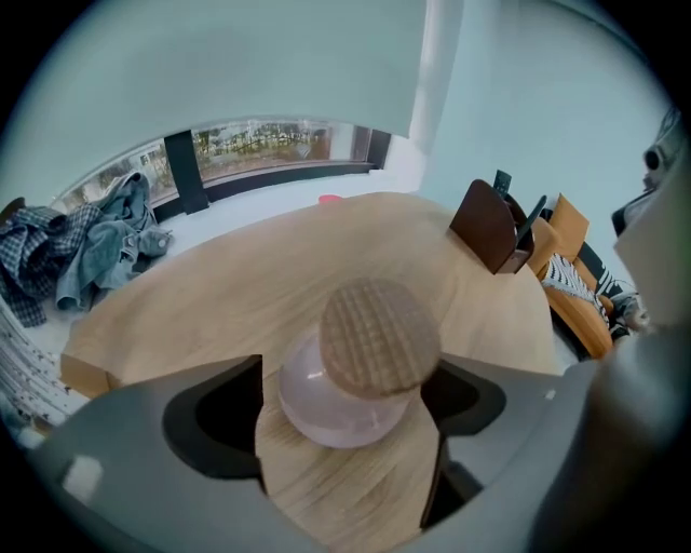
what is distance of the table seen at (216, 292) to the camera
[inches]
Roughly 5.9 in from the viewpoint.

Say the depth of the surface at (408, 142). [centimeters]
Roughly 67.2 cm from the viewpoint.

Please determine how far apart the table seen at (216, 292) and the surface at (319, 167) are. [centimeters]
Best guess: 71.4 cm.

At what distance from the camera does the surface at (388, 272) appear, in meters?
0.202 m or so.

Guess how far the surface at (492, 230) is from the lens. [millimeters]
Its depth is about 228 mm.

